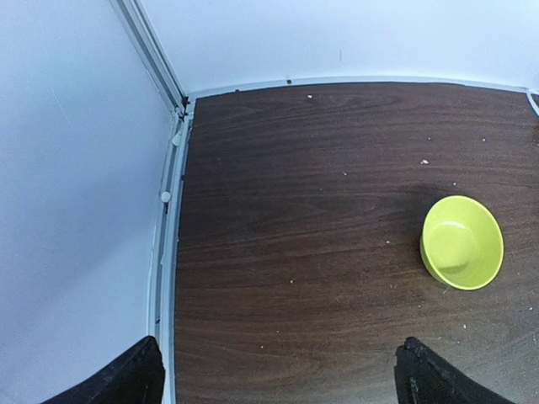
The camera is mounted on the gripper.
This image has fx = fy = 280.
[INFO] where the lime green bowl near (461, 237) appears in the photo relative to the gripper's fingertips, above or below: above
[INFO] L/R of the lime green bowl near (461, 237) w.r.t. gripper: right
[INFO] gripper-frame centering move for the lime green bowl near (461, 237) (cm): right: 23.3 / down: 7.3
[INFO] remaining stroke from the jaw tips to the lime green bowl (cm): 20.8
